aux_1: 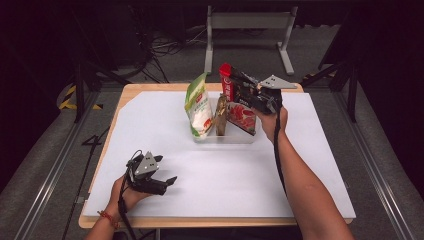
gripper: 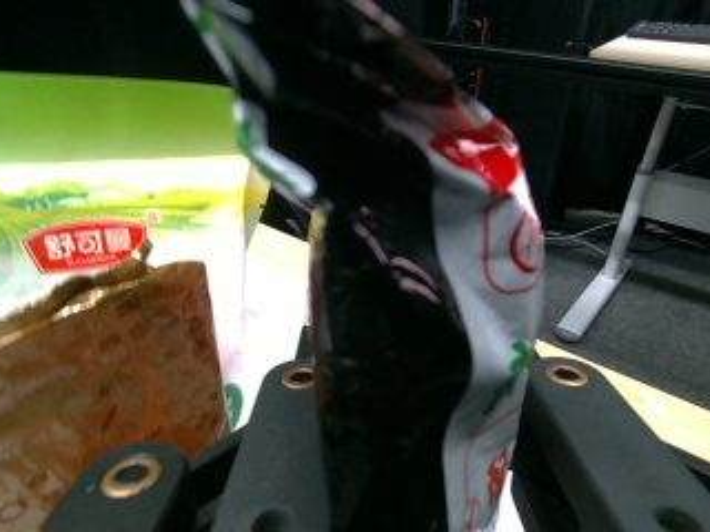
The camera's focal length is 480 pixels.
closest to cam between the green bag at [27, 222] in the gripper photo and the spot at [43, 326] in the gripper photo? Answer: the spot at [43, 326] in the gripper photo
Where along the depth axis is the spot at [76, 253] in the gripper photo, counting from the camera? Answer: around 7 in
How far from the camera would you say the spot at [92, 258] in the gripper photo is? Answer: around 7 in
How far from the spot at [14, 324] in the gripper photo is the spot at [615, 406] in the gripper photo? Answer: around 4 in
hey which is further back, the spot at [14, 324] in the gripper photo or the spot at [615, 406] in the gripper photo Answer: the spot at [14, 324] in the gripper photo
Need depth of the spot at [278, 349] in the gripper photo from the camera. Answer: around 14 in
